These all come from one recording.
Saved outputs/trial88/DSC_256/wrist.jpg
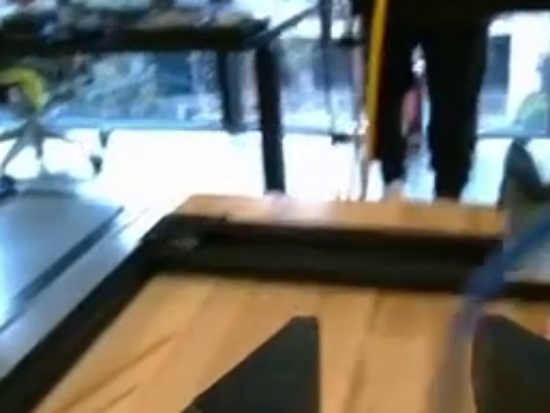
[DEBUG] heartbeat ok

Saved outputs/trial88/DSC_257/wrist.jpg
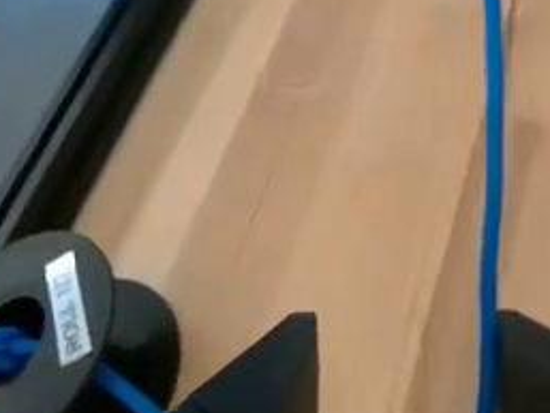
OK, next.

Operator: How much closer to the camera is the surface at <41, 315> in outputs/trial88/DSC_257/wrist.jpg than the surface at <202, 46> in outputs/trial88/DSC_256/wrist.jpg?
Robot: 1.63 m
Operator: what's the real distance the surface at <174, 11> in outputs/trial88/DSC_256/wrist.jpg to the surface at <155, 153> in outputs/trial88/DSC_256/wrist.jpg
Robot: 1.54 m
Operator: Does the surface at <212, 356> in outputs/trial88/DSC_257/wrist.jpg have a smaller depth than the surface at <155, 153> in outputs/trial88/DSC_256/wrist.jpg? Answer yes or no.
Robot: yes
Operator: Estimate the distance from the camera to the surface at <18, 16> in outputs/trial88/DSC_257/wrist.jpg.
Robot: 2.19 m
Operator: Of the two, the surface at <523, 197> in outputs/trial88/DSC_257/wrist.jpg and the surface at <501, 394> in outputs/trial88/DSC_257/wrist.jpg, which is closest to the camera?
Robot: the surface at <501, 394> in outputs/trial88/DSC_257/wrist.jpg
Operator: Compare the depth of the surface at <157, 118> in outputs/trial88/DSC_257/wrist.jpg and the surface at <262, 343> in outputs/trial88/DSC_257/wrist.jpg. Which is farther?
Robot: the surface at <157, 118> in outputs/trial88/DSC_257/wrist.jpg
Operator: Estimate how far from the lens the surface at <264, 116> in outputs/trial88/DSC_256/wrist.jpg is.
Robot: 2.15 m
